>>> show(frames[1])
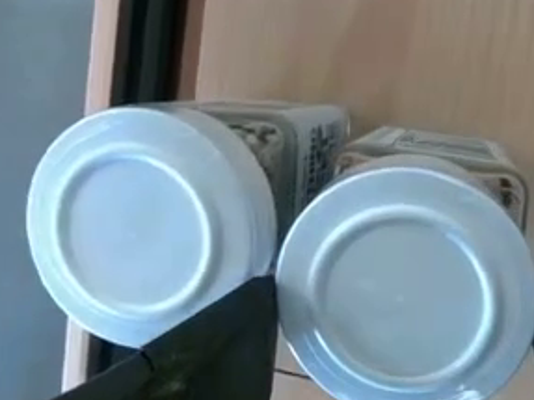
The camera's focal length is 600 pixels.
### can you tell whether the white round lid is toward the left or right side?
right

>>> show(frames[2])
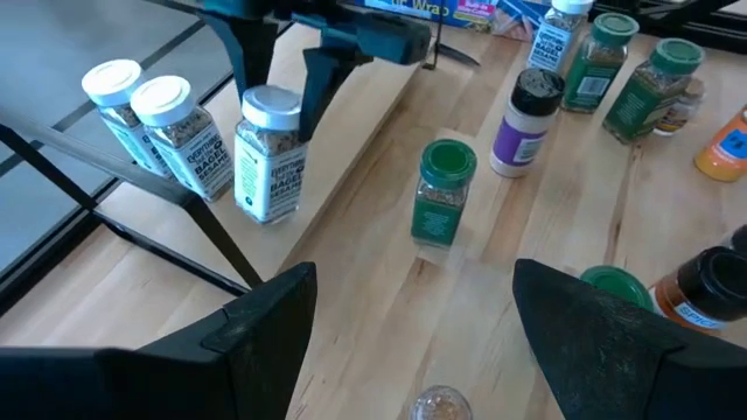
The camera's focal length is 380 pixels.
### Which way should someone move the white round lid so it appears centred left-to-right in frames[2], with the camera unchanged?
right

